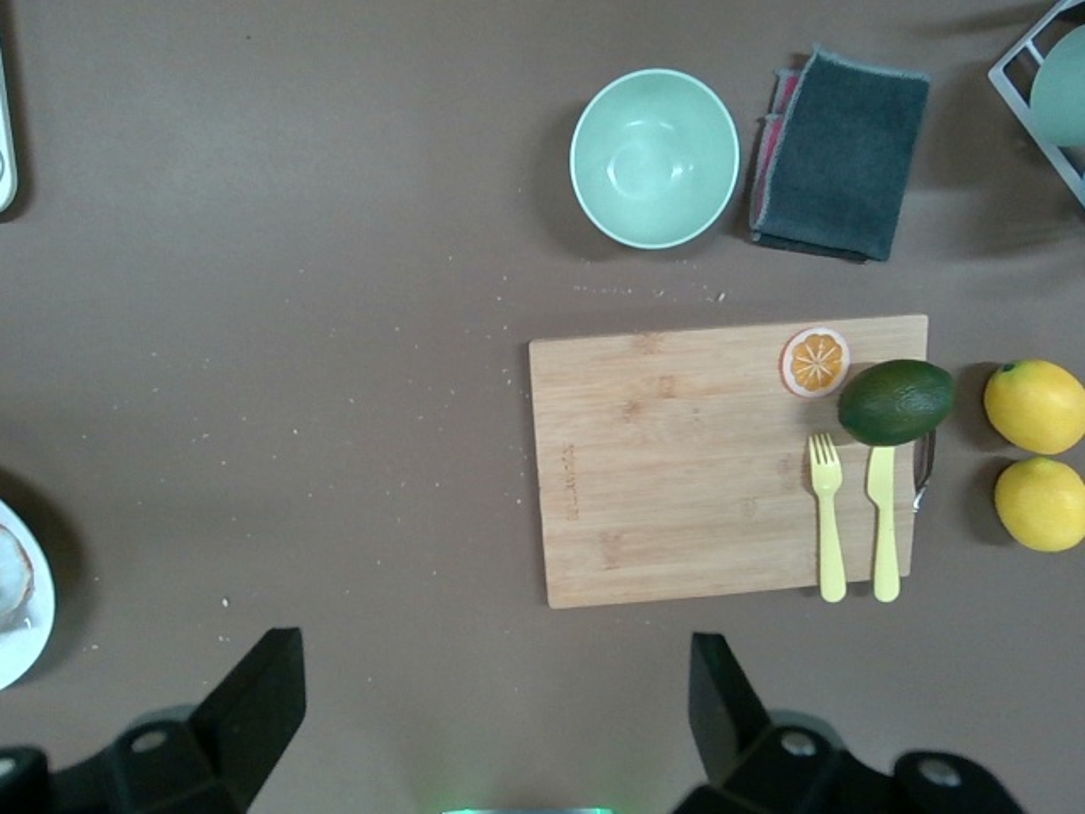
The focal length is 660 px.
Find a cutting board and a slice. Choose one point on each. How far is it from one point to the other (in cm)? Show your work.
Cutting board: pixel (675, 492), depth: about 56.0 cm
Slice: pixel (816, 360), depth: about 53.4 cm
Difference in the image plane: about 15.6 cm
Depth difference = 56.0 - 53.4 = 2.6 cm
Straight-line distance = sqrt(difference in the image plane^2 + depth difference^2) = sqrt(15.6^2 + 2.6^2) = 15.8 cm
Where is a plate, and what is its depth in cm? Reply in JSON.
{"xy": [31, 635], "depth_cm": 54.6}
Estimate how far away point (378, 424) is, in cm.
54.8
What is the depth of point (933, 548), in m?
0.60
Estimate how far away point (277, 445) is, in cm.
54.9
